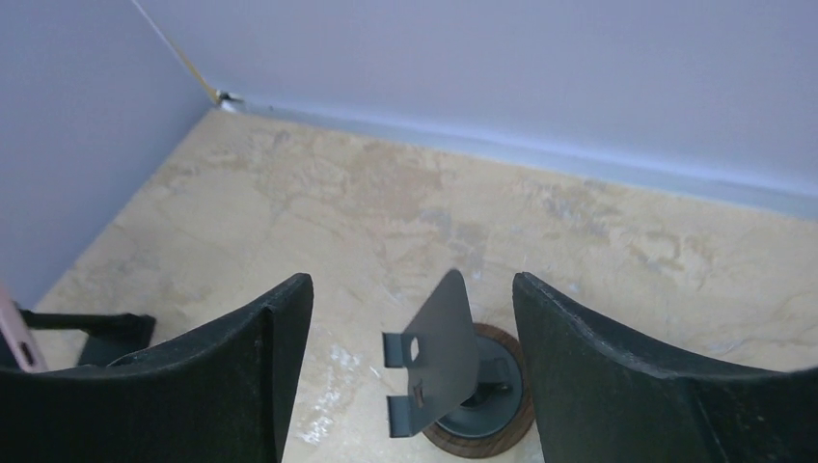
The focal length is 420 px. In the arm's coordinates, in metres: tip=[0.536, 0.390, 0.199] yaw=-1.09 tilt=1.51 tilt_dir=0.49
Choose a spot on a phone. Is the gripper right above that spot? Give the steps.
Phone: at (18, 338)
Going straight down, the gripper lands at: (452, 357)
Error right in the picture: about -0.295 m
Error up in the picture: about 0.034 m
Picture right, in the arm's axes = (cos(yaw), sin(yaw)) = (cos(-1.09), sin(-1.09)) = (0.462, -0.887)
Picture up, in the arm's axes = (-sin(yaw), cos(yaw)) = (0.887, 0.462)
Move = error right * picture right + error up * picture up = -0.295 * (0.462, -0.887) + 0.034 * (0.887, 0.462) = (-0.106, 0.277) m
Goal = tip + move = (0.536, 0.390) + (-0.106, 0.277) = (0.430, 0.667) m
Length of the move = sqrt((-0.106)^2 + 0.277^2) = 0.297 m
Lined up (within 0.02 m)? 0.297 >= 0.02, so no
